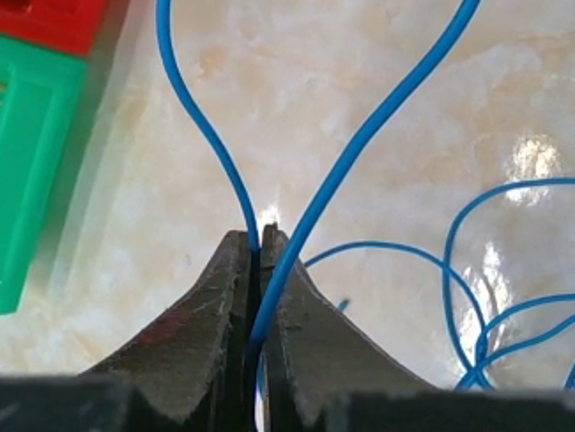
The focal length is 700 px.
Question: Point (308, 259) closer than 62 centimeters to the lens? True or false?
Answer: True

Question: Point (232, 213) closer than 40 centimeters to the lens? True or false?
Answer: True

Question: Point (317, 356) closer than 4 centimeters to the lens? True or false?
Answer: False

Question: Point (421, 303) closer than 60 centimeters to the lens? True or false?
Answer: True

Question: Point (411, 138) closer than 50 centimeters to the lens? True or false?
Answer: True

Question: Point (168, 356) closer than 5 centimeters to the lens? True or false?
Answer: False

